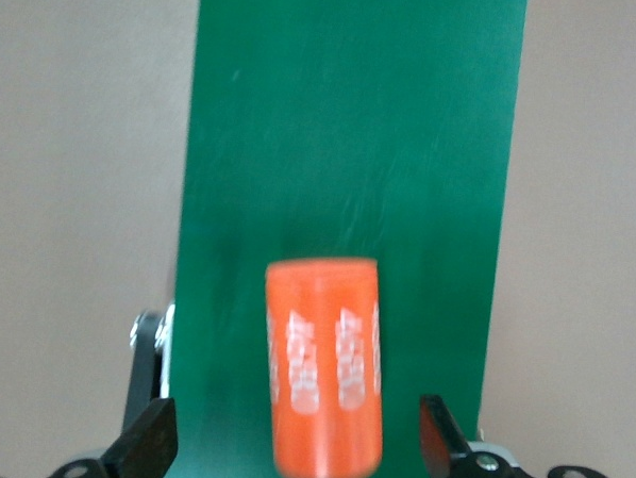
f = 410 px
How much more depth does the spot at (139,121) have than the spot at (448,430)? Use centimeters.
Approximately 13.3 cm.
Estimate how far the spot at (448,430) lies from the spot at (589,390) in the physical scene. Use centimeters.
Around 22.2 cm, point to point.
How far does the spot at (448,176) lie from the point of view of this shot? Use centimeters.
Roughly 18.9 cm from the viewpoint.
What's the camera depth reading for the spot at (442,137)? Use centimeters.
Maybe 18.9 cm.
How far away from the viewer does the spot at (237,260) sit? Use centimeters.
Roughly 18.6 cm.
